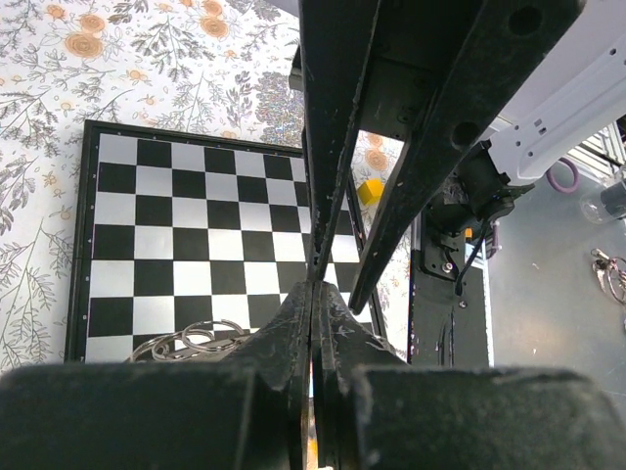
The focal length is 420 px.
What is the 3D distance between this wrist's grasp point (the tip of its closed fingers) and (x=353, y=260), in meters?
0.358

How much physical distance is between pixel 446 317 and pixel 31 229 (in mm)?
475

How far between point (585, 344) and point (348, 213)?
43.3cm

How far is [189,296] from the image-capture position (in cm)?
40.8

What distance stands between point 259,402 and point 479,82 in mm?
100

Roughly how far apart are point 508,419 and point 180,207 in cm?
44.4

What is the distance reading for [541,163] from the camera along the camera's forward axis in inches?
17.86

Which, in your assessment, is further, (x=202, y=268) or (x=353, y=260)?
(x=353, y=260)

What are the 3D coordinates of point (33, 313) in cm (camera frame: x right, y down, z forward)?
(-24.3, 6.9, 36.9)

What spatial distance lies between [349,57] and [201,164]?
39.1 centimetres

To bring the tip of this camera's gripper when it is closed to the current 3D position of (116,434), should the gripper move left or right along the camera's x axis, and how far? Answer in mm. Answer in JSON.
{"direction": "left", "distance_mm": 16}

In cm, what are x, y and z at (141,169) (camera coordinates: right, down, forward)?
(-18.0, -6.8, 44.7)

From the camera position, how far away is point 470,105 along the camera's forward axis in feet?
0.372

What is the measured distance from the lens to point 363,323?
1.552 feet

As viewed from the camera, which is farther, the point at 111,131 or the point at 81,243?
the point at 111,131

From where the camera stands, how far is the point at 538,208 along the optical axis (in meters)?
0.733

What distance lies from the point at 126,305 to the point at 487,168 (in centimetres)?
42.1

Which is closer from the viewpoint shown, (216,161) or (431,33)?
(431,33)

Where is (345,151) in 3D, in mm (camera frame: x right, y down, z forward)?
(10, -26, 129)

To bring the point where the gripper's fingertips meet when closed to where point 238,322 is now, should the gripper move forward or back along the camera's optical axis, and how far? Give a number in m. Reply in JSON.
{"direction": "forward", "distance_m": 0.266}

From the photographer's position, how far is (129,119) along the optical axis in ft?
1.607

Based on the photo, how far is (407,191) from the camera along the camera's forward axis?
0.435ft

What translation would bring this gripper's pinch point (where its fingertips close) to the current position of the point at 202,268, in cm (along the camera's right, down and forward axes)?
(-11.2, 1.4, 27.6)

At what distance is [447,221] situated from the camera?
1.917 feet

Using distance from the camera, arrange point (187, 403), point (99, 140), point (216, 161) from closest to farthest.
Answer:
1. point (187, 403)
2. point (99, 140)
3. point (216, 161)

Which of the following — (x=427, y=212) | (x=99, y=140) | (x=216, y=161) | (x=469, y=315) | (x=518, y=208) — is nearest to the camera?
(x=99, y=140)

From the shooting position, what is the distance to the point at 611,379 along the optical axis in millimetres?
619
